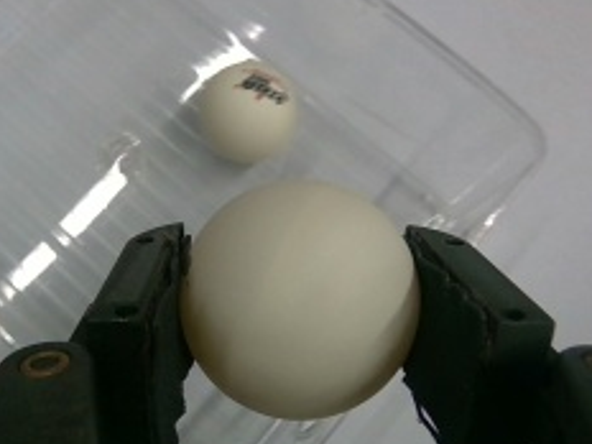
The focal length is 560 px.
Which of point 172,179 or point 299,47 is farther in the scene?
point 299,47

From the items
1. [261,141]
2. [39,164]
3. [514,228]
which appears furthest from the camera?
[514,228]

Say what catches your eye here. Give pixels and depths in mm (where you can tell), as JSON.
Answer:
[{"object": "marked ball", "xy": [246, 105], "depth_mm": 208}, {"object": "plain ball", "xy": [302, 294]}]

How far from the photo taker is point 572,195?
0.874 ft

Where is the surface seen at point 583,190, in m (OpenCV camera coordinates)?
(0.130, -0.014, 0.268)

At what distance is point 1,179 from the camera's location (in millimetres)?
234

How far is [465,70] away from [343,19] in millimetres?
63

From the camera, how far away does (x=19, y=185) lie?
23.4 centimetres

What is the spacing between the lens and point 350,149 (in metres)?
0.258

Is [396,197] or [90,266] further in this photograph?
[396,197]

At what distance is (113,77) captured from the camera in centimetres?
25.1

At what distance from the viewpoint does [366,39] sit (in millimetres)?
272

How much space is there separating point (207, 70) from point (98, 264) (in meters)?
0.102

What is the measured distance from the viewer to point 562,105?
0.907 ft

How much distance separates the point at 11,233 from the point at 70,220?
0.085 ft

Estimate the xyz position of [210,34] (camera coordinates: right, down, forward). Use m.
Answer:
(-0.041, -0.088, 0.262)

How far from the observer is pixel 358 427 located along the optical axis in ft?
0.752
